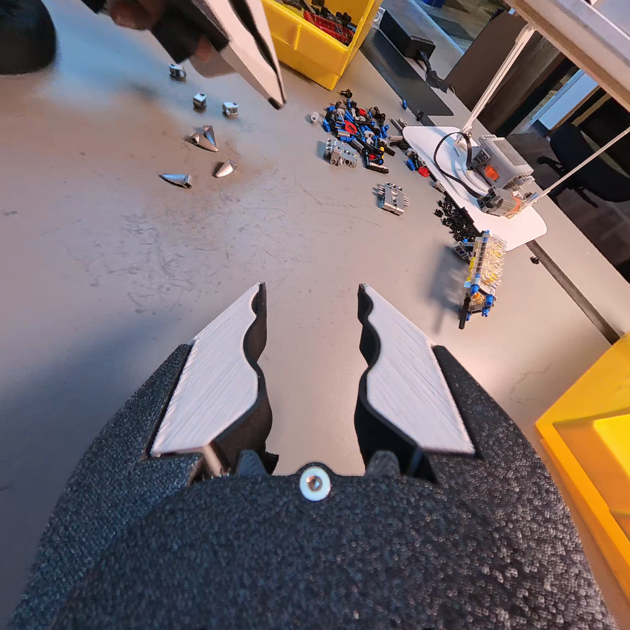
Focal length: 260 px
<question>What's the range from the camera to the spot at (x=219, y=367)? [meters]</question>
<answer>Around 0.084 meters.</answer>
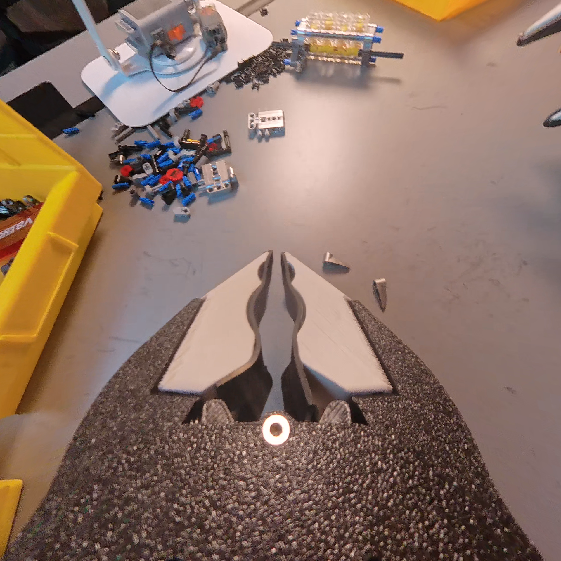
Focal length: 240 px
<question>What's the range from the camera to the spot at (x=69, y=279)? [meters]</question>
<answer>Around 0.204 meters.</answer>
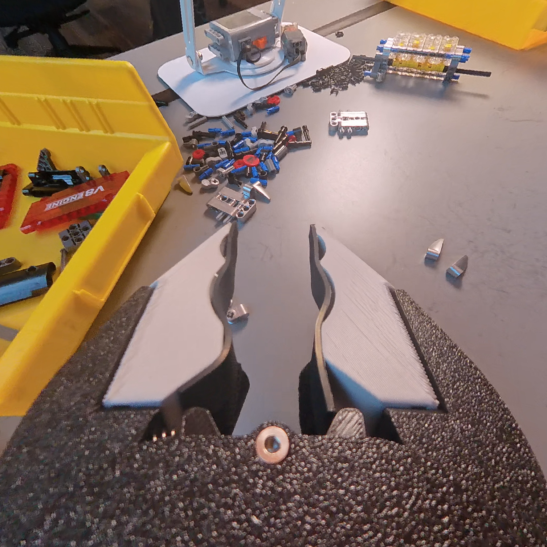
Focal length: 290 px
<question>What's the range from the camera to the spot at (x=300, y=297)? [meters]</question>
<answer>Around 0.209 meters.</answer>
